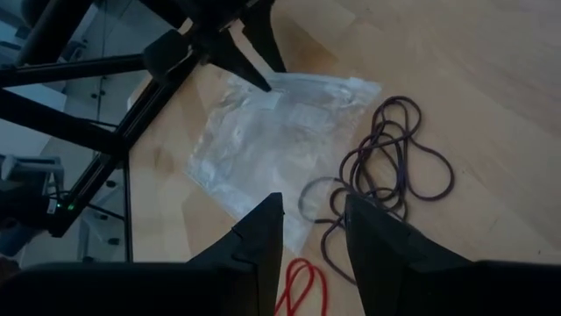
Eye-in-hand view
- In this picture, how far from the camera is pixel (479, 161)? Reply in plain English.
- Along the camera's viewing axis, pixel (479, 161) is 0.173m out.
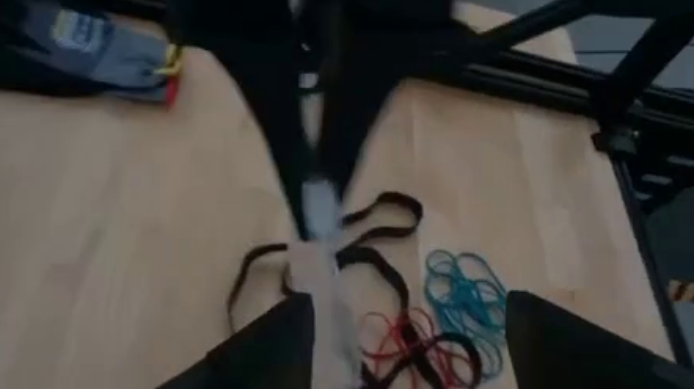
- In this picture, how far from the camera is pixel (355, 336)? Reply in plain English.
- Along the camera's viewing axis, pixel (355, 336) is 0.380m out.
